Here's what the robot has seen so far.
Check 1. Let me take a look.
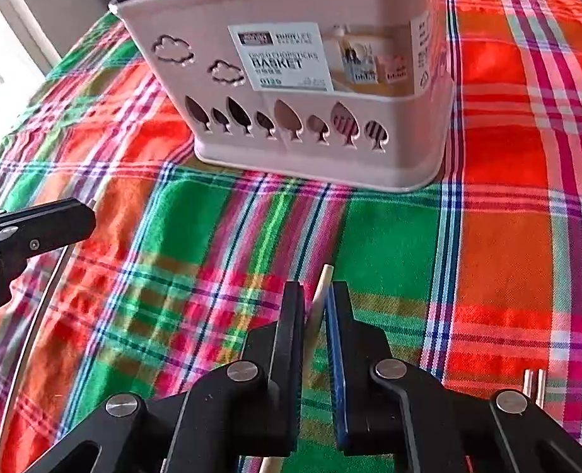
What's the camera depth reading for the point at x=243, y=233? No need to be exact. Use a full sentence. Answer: From the viewpoint of this photo, the point at x=243, y=233 is 191 mm away.
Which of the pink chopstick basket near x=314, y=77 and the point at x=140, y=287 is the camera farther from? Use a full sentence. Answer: Comparing the point at x=140, y=287 and the pink chopstick basket near x=314, y=77, the more distant object is the point at x=140, y=287.
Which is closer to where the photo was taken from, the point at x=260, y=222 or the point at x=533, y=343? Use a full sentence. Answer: When the point at x=260, y=222 and the point at x=533, y=343 are compared by distance to the camera, the closer is the point at x=533, y=343.
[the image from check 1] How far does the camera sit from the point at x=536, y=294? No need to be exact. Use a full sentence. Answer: As far as I can tell, the point at x=536, y=294 is 134 mm from the camera.
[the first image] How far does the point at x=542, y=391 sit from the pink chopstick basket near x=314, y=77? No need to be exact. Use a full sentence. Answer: In the real scene, the pink chopstick basket near x=314, y=77 and the point at x=542, y=391 are separated by 152 mm, point to point.
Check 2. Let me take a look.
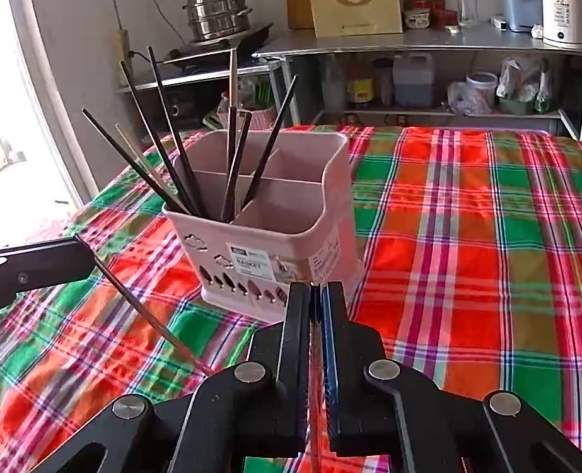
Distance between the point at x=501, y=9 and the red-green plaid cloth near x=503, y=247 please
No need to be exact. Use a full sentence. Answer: From the point at x=501, y=9 to the red-green plaid cloth near x=503, y=247 it is 1328 mm.
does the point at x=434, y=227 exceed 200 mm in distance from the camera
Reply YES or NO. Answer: YES
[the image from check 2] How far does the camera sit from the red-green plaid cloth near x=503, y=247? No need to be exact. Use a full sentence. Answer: The red-green plaid cloth near x=503, y=247 has a depth from the camera of 352 mm.
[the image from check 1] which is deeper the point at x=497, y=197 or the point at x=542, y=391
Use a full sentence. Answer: Of the point at x=497, y=197 and the point at x=542, y=391, the one sitting further away is the point at x=497, y=197.
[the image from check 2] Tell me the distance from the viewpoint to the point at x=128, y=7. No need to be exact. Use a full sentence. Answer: Along the camera's viewing axis, the point at x=128, y=7 is 1341 mm out.
